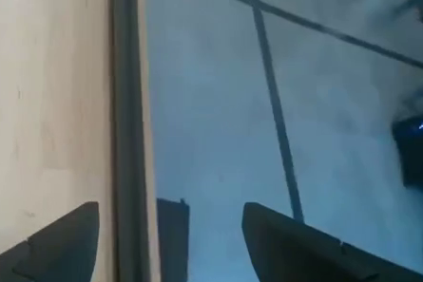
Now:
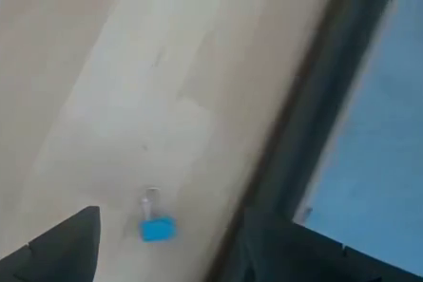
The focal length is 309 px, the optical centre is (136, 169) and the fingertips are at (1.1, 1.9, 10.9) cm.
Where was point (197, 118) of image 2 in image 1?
[60, 179]
